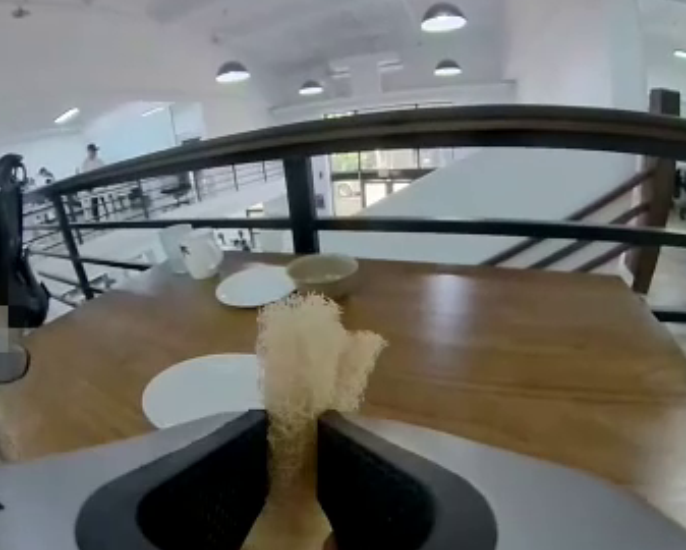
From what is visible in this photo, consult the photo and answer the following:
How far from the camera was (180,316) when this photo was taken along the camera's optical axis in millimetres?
466

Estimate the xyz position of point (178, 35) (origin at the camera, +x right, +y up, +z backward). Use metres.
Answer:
(-2.241, 3.384, -3.314)

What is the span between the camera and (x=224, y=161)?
72.7 cm

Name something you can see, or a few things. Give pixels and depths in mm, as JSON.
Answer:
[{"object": "sponge", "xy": [308, 345], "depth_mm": 109}]

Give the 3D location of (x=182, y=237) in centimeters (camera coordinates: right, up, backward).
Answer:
(-32.6, 7.6, -57.9)

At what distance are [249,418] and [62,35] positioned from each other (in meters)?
4.86

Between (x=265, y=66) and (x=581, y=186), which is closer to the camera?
(x=581, y=186)

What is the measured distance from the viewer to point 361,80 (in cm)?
462.0

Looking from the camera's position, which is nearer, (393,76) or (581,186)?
(581,186)

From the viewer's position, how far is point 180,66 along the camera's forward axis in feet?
11.52

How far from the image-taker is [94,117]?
10.511 ft

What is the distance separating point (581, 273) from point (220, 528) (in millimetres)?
629

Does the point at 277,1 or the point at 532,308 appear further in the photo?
the point at 277,1

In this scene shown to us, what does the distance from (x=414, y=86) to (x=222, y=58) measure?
10.047 feet

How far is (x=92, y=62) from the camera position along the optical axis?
266.2 cm

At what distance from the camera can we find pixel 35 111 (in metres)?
2.45

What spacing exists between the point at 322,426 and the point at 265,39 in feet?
17.50

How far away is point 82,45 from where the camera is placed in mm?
2470
